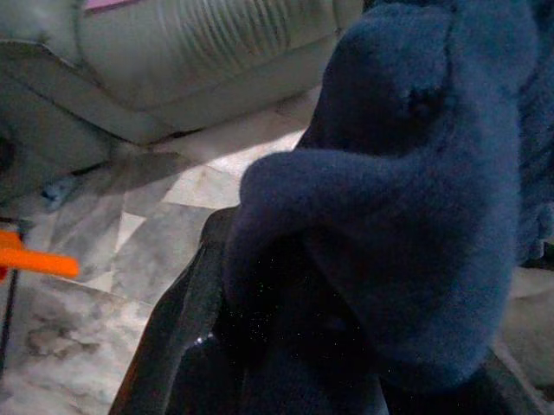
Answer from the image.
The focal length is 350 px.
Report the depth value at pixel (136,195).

1.080 m

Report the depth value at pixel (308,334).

0.062 m

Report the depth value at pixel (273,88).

0.908 m

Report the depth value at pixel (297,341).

0.063 m

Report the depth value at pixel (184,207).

1.005 m

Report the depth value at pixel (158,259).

0.978 m

